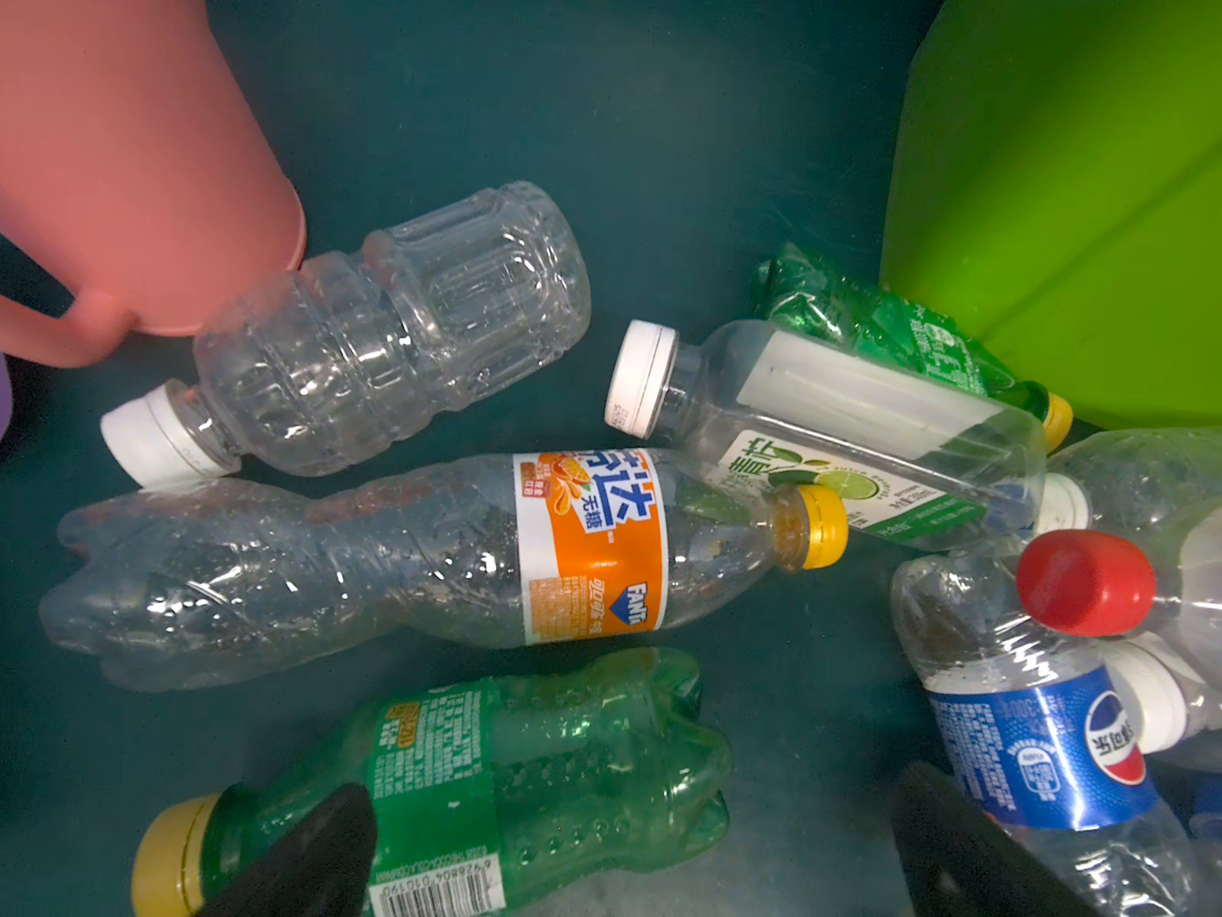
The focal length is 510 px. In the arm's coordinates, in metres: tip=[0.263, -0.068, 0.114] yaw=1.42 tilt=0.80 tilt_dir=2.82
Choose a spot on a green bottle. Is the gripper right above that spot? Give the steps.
Green bottle: at (536, 781)
Spot straight below the gripper: (589, 759)
Error right in the picture ~ -0.014 m
Error up in the picture ~ -0.004 m
Picture right, in the arm's axes = (cos(yaw), sin(yaw)) = (cos(1.42), sin(1.42)) = (0.150, 0.989)
Picture up, in the arm's axes = (-sin(yaw), cos(yaw)) = (-0.989, 0.150)
Move = error right * picture right + error up * picture up = -0.014 * (0.150, 0.989) + (-0.004) * (-0.989, 0.150) = (0.002, -0.014) m
New position = tip + move = (0.263, -0.068) + (0.002, -0.014) = (0.265, -0.082) m
Distance to move = sqrt(0.002**2 + (-0.014)**2) = 0.014 m
Lined up (within 0.02 m)? 0.014 < 0.02, so yes
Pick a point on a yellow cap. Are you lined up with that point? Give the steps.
Yellow cap: at (169, 854)
Spot straight below the gripper: (589, 759)
Error right in the picture ~ -0.107 m
Error up in the picture ~ -0.019 m
Picture right, in the arm's axes = (cos(yaw), sin(yaw)) = (cos(1.42), sin(1.42)) = (0.150, 0.989)
Picture up, in the arm's axes = (-sin(yaw), cos(yaw)) = (-0.989, 0.150)
Move = error right * picture right + error up * picture up = -0.107 * (0.150, 0.989) + (-0.019) * (-0.989, 0.150) = (0.003, -0.109) m
New position = tip + move = (0.263, -0.068) + (0.003, -0.109) = (0.266, -0.177) m
Distance to move = sqrt(0.003**2 + (-0.109)**2) = 0.109 m
Lined up (within 0.02 m)? 0.109 >= 0.02, so no
